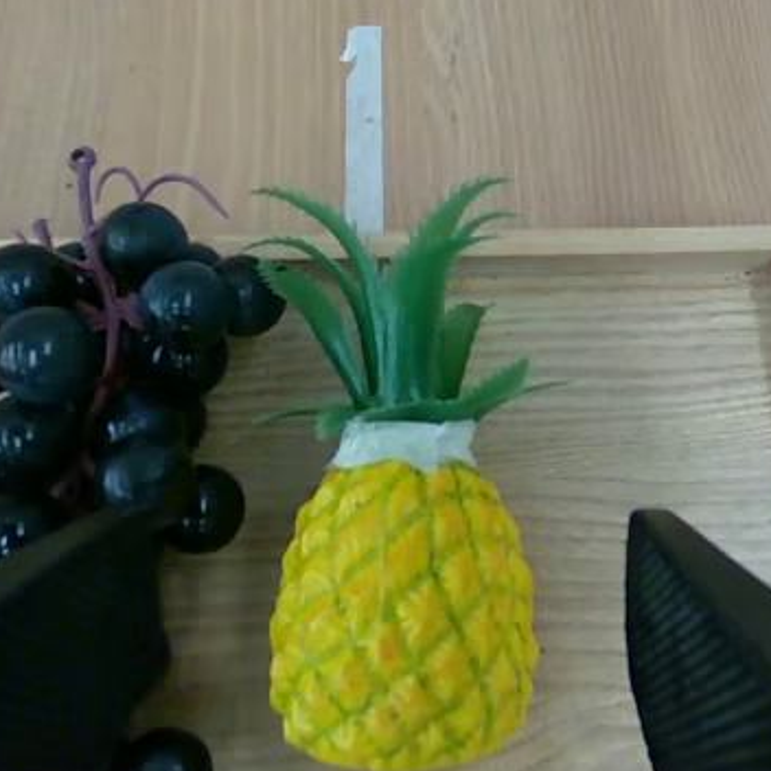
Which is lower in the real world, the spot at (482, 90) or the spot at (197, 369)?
the spot at (482, 90)
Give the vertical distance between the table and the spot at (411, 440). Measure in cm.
approximately 5.8cm
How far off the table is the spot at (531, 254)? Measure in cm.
approximately 2.4cm
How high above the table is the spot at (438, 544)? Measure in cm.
approximately 6.4cm
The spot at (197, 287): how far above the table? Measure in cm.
approximately 6.2cm
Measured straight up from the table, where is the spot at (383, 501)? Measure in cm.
approximately 6.4cm
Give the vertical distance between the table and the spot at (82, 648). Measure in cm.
approximately 13.6cm
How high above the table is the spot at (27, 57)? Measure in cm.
approximately 0.0cm
